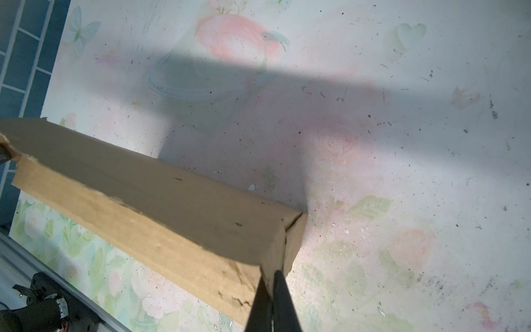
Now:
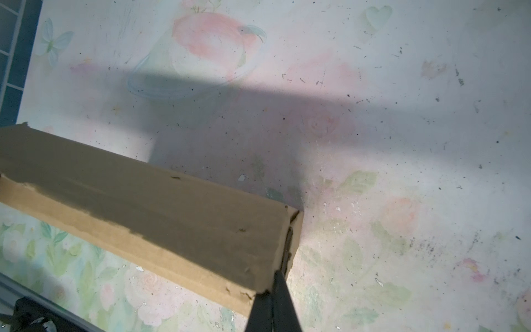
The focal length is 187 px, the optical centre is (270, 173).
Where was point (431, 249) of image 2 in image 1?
[441, 287]
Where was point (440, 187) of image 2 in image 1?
[457, 225]
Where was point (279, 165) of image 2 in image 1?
[290, 179]
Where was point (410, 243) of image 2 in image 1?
[418, 277]
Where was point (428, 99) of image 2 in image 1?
[455, 129]
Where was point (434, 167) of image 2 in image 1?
[454, 202]
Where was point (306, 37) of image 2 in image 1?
[331, 50]
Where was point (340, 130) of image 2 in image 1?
[357, 151]
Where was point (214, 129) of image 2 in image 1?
[228, 135]
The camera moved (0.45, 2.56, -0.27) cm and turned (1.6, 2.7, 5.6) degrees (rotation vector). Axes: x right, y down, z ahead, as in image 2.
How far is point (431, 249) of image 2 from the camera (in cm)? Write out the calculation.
In image 1: (441, 287)
Lens distortion: small, but non-square pixels can throw off triangulation
Depth by eye ~ 23.3 cm
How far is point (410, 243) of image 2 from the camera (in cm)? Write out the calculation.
In image 1: (418, 277)
Lens distortion: small, but non-square pixels can throw off triangulation
Depth by eye ~ 23.8 cm
